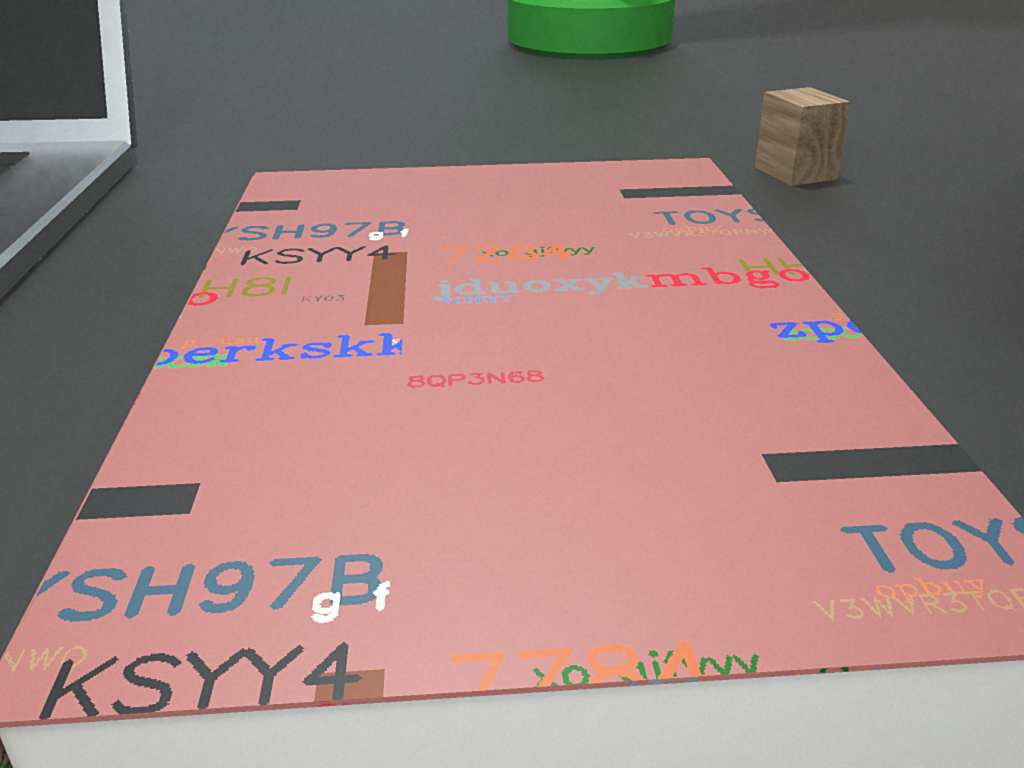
Q1. What is the range offset of point (x=53, y=23) behind point (x=554, y=200) (cm)? Roughly is fine. Spell it out.
A1. Twelve centimetres.

Q2. What is the range offset of the block at pixel (x=801, y=135) behind point (x=294, y=374) (cm)? Roughly is fine. Spell it out.
A2. Nineteen centimetres.

Q3. What is the range offset of point (x=828, y=202) behind point (x=1002, y=422) (cm)? Roughly is fine. Spell it out.
A3. Fourteen centimetres.

Q4. What is the range offset of point (x=60, y=101) behind point (x=489, y=655) (cm)? Roughly is fine. Spell it out.
A4. Twenty-eight centimetres.

Q5. Can you estimate how far point (x=489, y=655) is from point (x=1002, y=422) (cm)? Roughly is fine. Spell it out.
A5. Sixteen centimetres.

